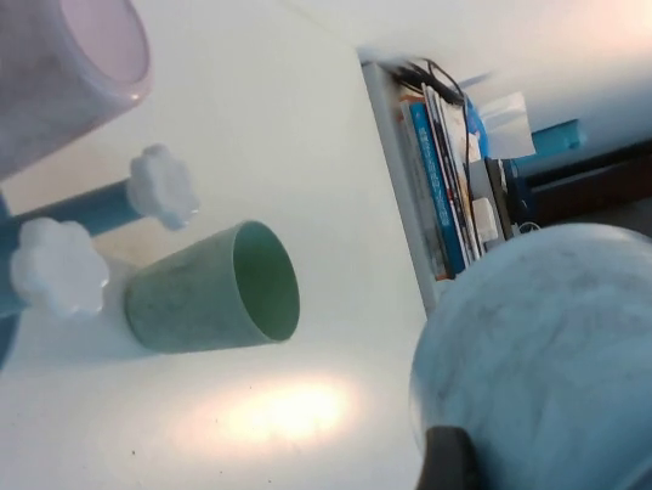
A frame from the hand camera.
[request] how long is the pale green cup actually, not in the image
Give it in m. Format: JSON
[reply] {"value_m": 0.106}
[request] Exceeds 0.03 meters in width: the pale green cup? Format: JSON
[reply] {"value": true}
[request] Camera distance of the pale green cup, in m? Format: JSON
[reply] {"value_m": 0.409}
